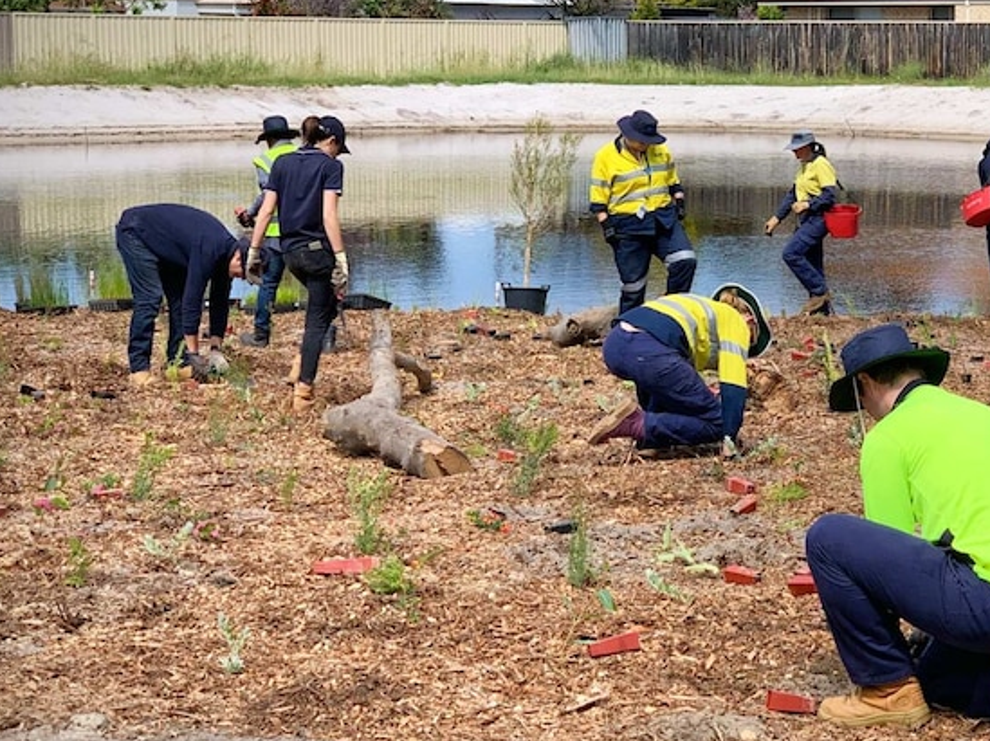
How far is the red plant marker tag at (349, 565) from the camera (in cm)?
798.8
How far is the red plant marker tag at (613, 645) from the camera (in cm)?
699.2
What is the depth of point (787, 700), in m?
6.457
